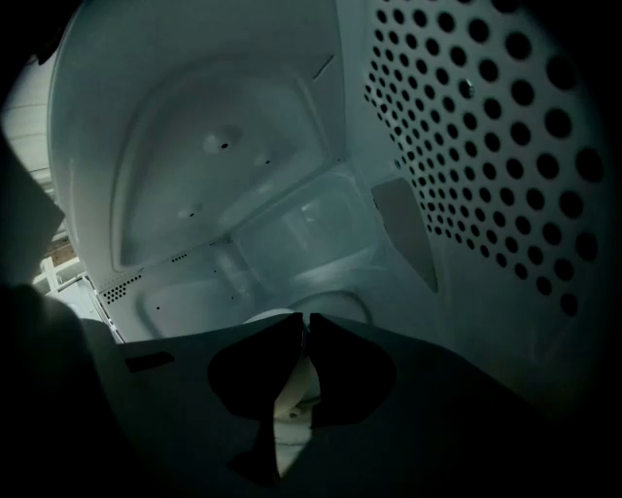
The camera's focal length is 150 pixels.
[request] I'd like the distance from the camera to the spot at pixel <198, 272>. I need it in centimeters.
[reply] That's 23 cm.
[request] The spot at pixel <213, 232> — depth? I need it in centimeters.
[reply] Its depth is about 24 cm.
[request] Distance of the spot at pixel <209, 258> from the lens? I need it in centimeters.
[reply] Its depth is about 26 cm.
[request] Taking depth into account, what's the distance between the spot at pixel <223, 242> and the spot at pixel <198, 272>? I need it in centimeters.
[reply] Close to 8 cm.
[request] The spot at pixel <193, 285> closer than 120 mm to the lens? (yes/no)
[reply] no
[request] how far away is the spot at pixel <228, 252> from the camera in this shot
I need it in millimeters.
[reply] 297 mm, roughly.
